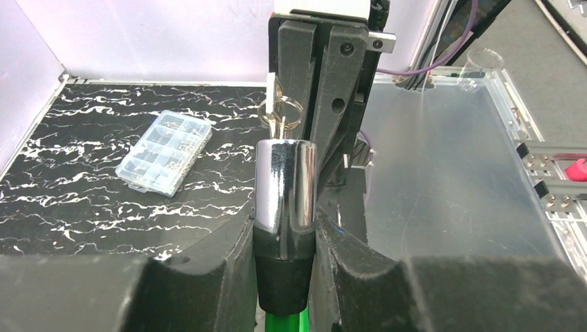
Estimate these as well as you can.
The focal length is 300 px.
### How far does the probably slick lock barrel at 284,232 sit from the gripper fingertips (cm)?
About 4.7 cm from the probably slick lock barrel at 284,232.

